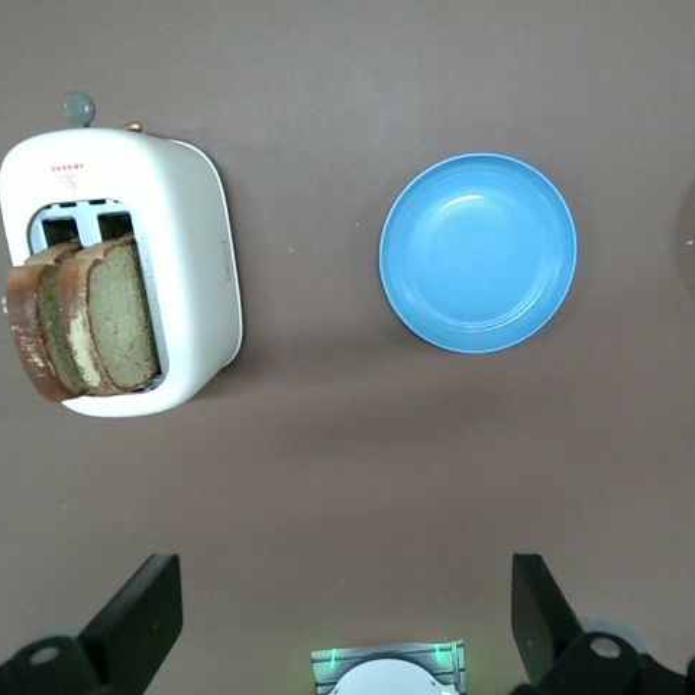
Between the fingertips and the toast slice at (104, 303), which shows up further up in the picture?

the toast slice at (104, 303)

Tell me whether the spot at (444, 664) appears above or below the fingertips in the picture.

below

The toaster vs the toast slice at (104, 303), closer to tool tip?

the toast slice

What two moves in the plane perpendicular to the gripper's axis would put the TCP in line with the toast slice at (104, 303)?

left 0.185 m, up 0.077 m

